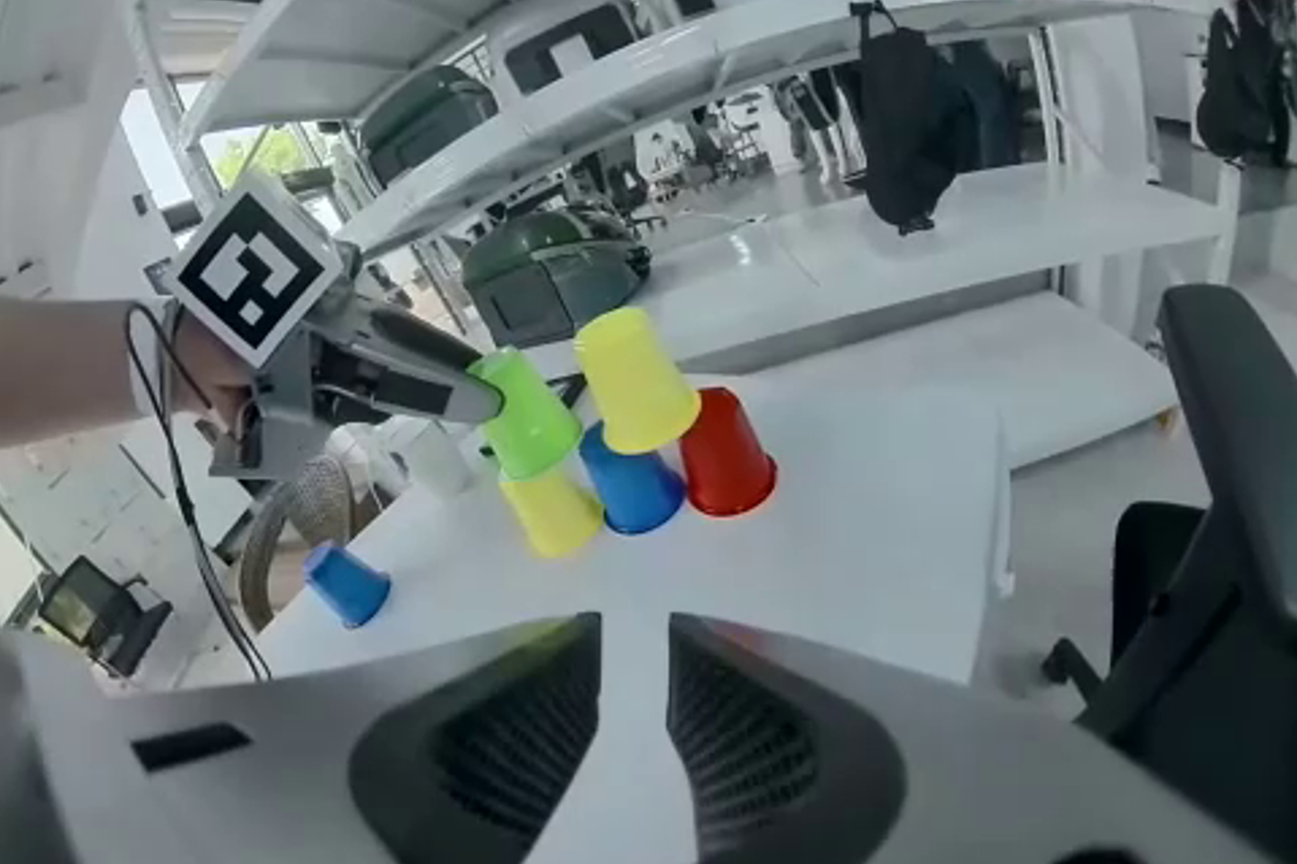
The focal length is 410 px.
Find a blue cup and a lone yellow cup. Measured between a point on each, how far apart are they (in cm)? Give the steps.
Blue cup: at (632, 483), depth: about 30.0 cm
Lone yellow cup: at (548, 515), depth: about 31.8 cm
Difference across the image: about 7.4 cm
Depth difference = 31.8 - 30.0 = 1.8 cm
Straight-line distance = sqrt(difference across the image^2 + depth difference^2) = sqrt(7.4^2 + 1.8^2) = 7.6 cm
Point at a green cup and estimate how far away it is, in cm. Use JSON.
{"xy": [526, 415], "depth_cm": 26.3}
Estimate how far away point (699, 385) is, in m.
0.447
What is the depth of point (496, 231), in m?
0.737
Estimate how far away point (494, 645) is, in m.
0.085
